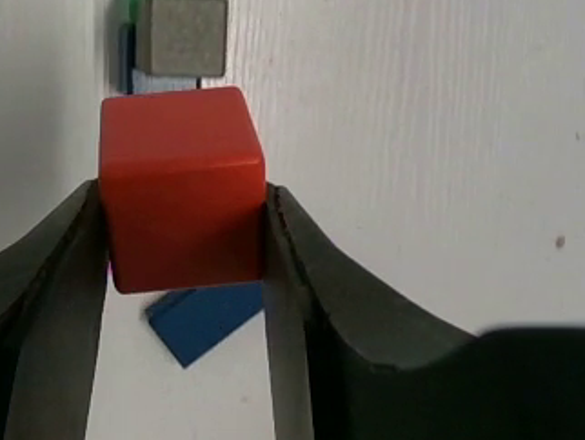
[request] Suppose a cable pulls the red cube at (182, 177) and the loose blue block at (204, 322) toward the lens at the same speed. Does the red cube at (182, 177) arrive first?
[reply] Yes
[request] Which of the red cube at (182, 177) or the loose blue block at (204, 322) survives longer if the picture is cropped upward from its bottom?
[reply] The red cube
